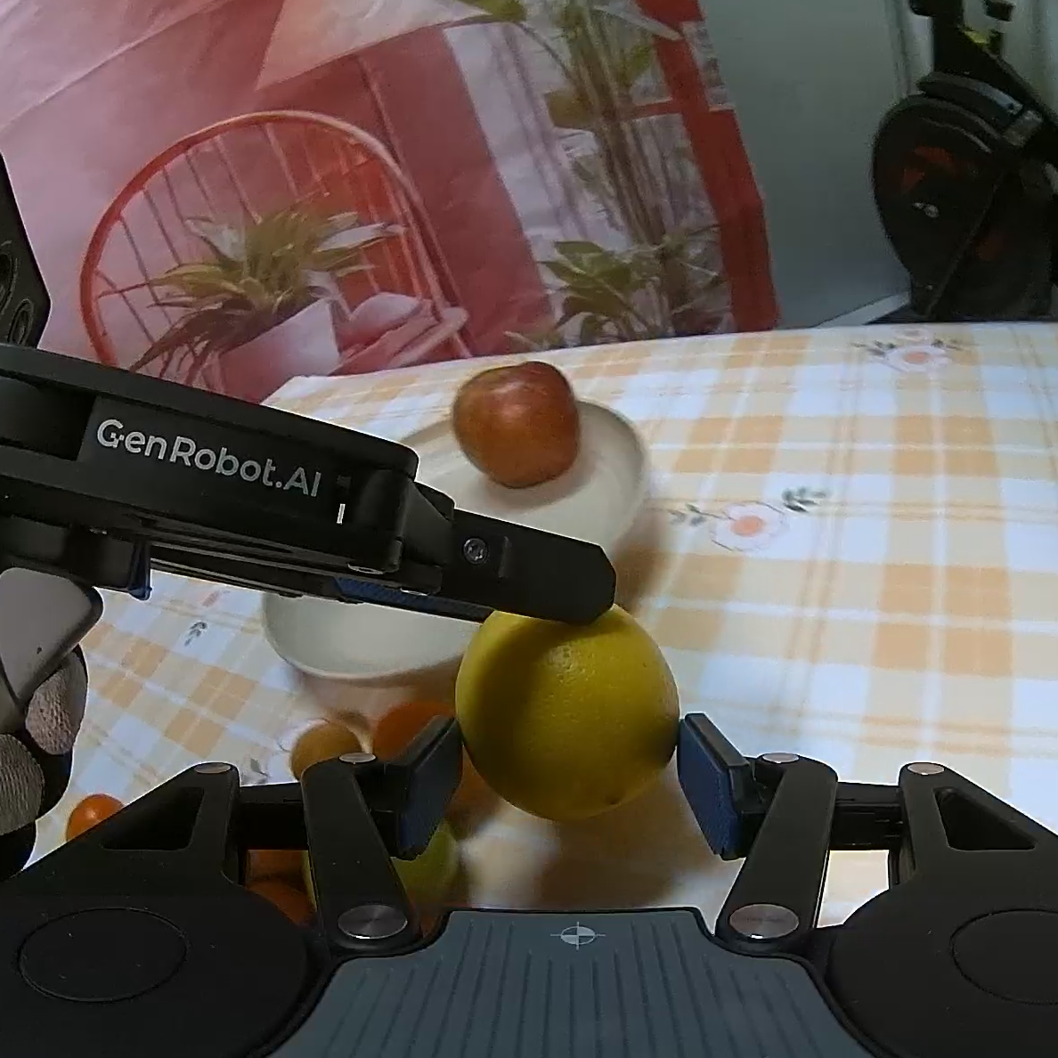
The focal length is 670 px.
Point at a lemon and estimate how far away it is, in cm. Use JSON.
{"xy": [570, 715], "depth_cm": 12.9}
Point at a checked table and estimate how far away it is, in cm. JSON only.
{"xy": [1002, 573], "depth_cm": 20.7}
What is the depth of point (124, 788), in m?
0.278
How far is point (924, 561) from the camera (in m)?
0.224
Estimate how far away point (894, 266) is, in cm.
133.9
